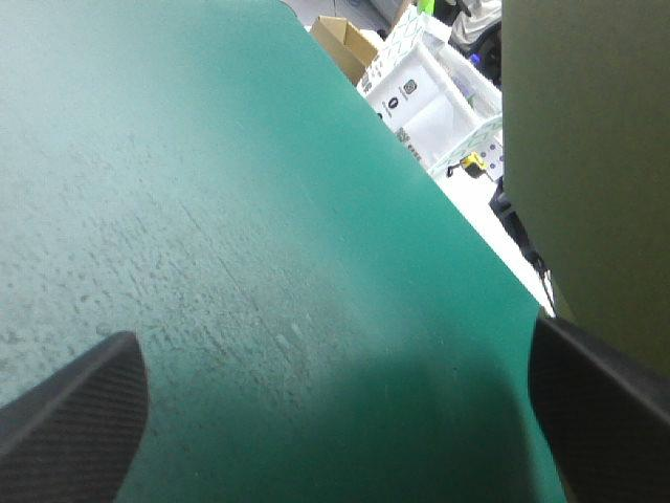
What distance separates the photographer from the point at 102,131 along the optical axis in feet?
1.42

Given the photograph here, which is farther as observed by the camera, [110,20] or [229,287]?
[110,20]

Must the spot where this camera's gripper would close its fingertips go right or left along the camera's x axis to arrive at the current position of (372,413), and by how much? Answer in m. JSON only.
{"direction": "right", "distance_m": 0.031}

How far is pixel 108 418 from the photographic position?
10.1cm

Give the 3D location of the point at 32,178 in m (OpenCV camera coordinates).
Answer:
(-0.206, -0.033, 0.362)

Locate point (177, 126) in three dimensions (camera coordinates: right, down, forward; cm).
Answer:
(-14.7, -9.5, 49.8)

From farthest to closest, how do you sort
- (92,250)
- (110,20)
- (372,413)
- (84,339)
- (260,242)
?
1. (110,20)
2. (260,242)
3. (372,413)
4. (92,250)
5. (84,339)

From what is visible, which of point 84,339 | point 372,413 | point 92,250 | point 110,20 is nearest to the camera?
point 84,339

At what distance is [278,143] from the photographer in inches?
23.20

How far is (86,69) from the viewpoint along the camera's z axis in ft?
1.52

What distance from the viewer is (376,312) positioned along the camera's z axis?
49.6 centimetres

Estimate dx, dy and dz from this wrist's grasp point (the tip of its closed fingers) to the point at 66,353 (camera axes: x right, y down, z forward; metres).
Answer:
(-0.156, 0.043, 0.185)

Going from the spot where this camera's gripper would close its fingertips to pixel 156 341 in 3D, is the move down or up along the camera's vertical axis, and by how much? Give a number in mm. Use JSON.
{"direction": "down", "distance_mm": 45}

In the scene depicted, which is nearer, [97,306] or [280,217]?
[97,306]

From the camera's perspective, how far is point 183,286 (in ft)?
1.27

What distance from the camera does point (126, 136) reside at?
1.462ft

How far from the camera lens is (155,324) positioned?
353mm

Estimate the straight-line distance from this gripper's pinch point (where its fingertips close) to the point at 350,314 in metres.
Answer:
0.36

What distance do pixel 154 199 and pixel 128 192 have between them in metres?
0.02

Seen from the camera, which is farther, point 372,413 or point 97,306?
point 372,413

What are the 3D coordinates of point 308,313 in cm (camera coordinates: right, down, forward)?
(-1.9, 7.6, 44.3)

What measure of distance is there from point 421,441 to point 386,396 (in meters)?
0.04

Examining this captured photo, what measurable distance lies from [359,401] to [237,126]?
0.31 metres

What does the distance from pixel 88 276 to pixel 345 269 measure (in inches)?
9.49

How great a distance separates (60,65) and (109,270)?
0.21 meters

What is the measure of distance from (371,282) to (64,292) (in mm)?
285

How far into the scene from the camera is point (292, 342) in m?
0.41
